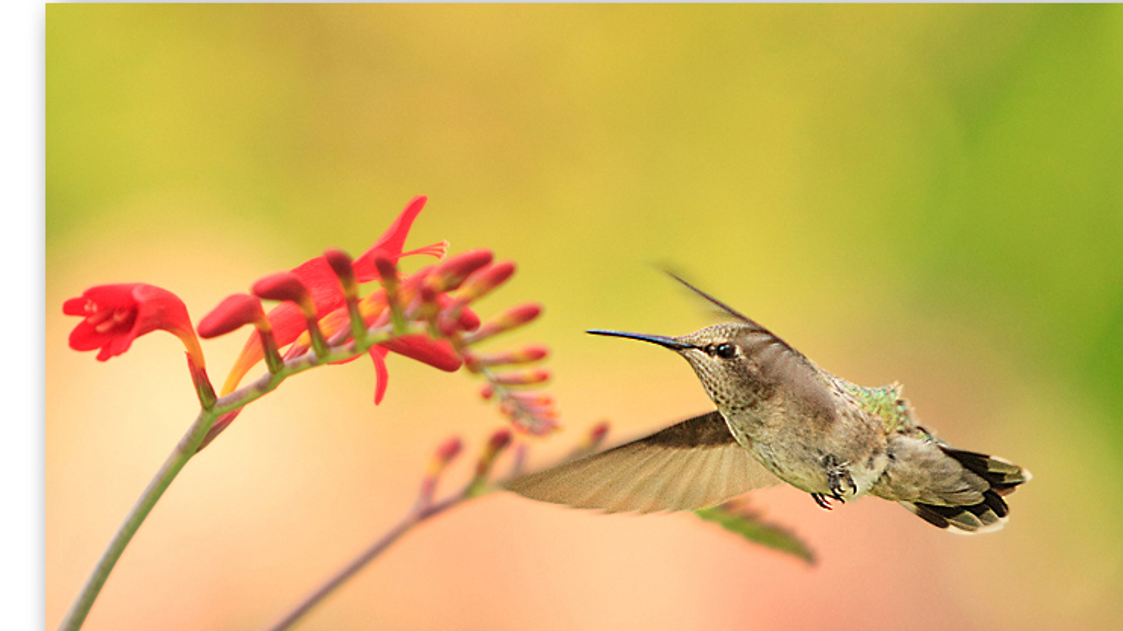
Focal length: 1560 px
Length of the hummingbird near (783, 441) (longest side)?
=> About 11.4 centimeters
